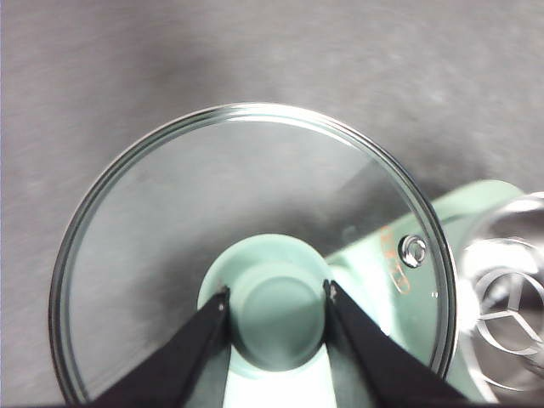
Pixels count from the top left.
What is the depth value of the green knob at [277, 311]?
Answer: Approximately 105 millimeters.
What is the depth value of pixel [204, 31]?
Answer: Approximately 402 millimeters.
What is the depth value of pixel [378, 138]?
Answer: Approximately 400 millimeters.
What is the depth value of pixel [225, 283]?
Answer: Approximately 117 millimeters.
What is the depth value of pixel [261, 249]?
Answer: Approximately 116 millimeters.
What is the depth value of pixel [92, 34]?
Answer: Approximately 386 millimeters.
